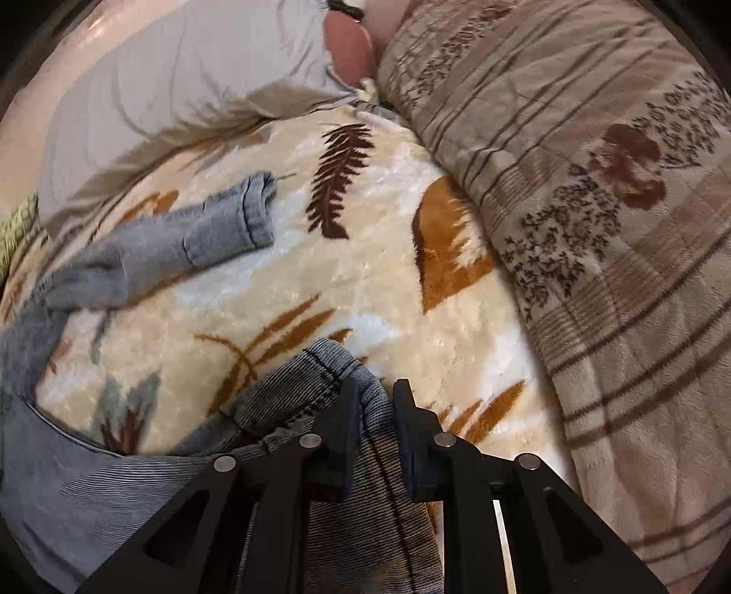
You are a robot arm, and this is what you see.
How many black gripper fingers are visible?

There are two black gripper fingers.

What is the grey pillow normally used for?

It is used to rest the head on.

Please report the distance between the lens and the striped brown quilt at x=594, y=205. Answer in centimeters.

10.4

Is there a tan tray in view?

No, there is no tan tray in view.

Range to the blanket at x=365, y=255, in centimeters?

17.9

